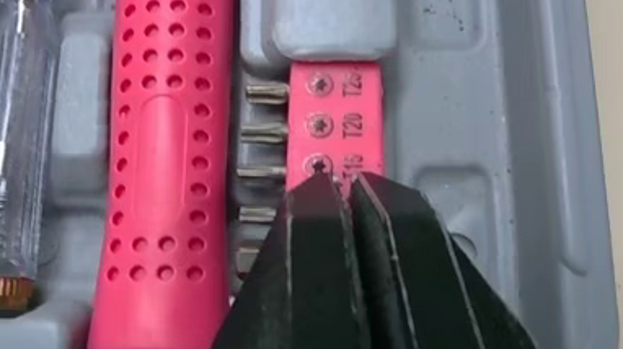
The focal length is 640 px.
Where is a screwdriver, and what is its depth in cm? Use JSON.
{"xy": [162, 295], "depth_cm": 9.9}
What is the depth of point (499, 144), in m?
0.12
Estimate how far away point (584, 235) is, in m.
0.10
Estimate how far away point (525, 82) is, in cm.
11.3
